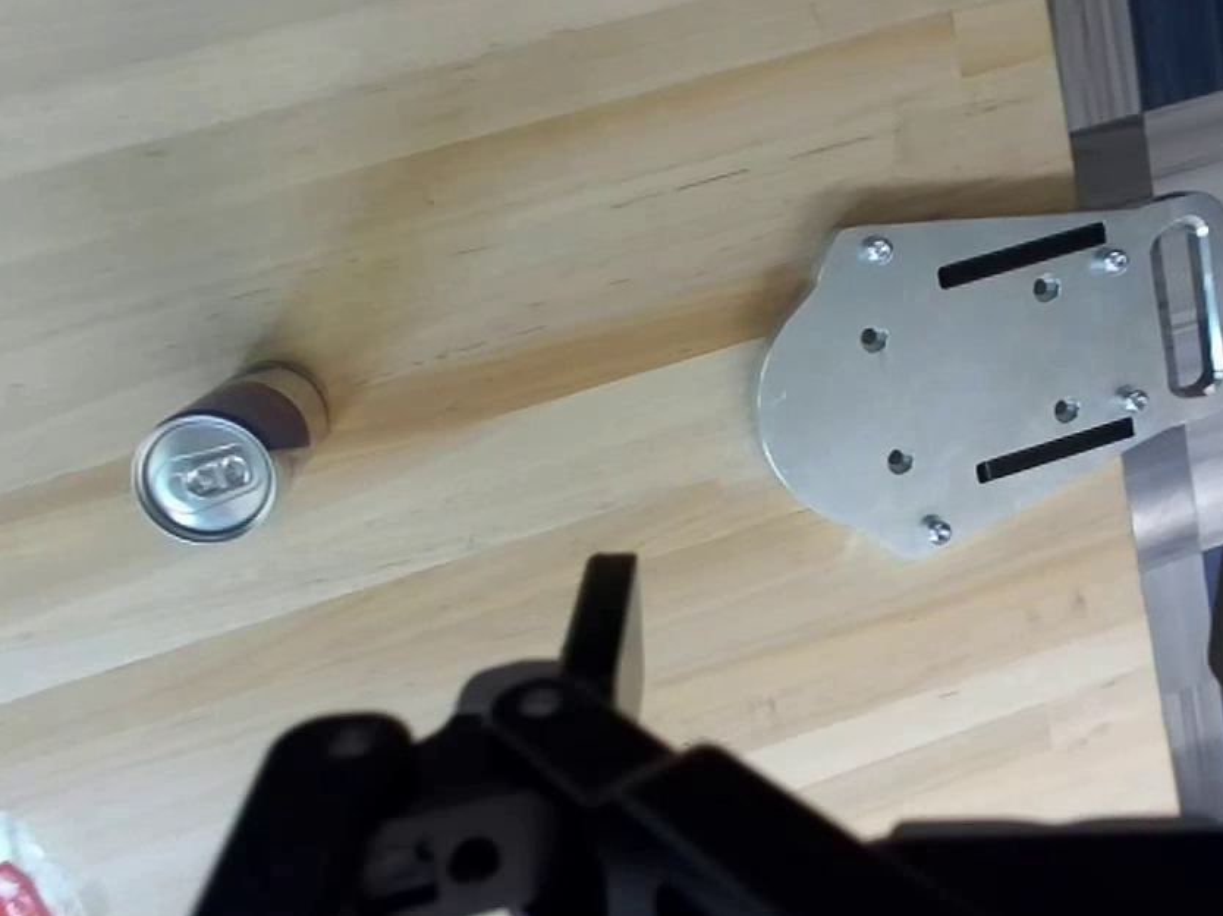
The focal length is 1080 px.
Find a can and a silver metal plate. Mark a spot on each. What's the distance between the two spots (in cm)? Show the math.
Can: at (223, 450), depth ~ 40.9 cm
Silver metal plate: at (953, 394), depth ~ 58.0 cm
Gap across the image ~ 31.6 cm
Depth gap = 58.0 - 40.9 = 17.1 cm
Total distance = sqrt(gap across the image**2 + depth gap**2) = sqrt(31.6**2 + 17.1**2) = 35.9 cm
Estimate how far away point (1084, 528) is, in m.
0.64
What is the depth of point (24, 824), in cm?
56.1
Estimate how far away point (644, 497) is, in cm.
57.7
